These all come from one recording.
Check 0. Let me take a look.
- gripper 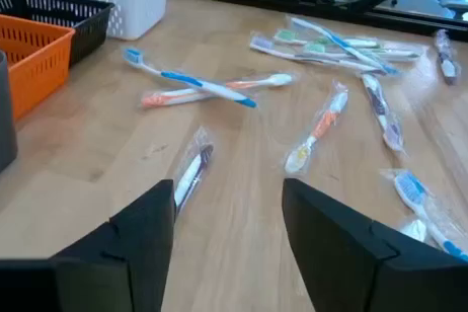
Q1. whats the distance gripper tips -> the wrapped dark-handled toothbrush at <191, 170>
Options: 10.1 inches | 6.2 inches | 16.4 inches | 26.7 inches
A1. 6.2 inches

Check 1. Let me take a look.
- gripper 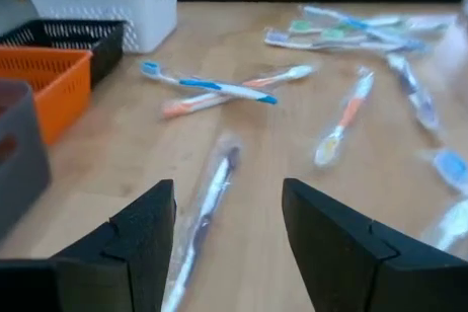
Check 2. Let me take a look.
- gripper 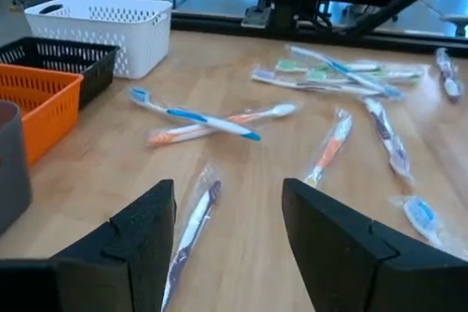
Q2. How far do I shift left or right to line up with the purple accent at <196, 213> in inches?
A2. 0.4 inches to the left

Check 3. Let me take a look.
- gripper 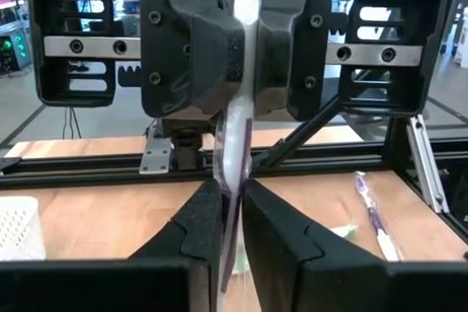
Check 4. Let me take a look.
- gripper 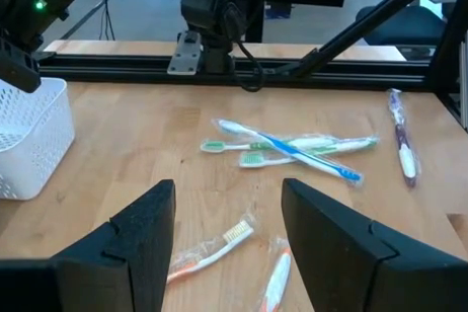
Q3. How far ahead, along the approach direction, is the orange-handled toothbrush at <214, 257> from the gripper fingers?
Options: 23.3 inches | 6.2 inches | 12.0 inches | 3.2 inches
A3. 6.2 inches

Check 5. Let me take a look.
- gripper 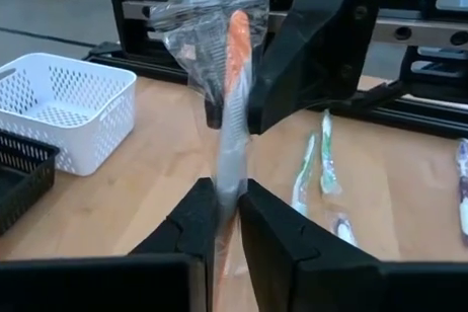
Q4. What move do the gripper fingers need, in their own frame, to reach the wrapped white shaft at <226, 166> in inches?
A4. 0.1 inches to the left; 0.5 inches up; 0.4 inches back

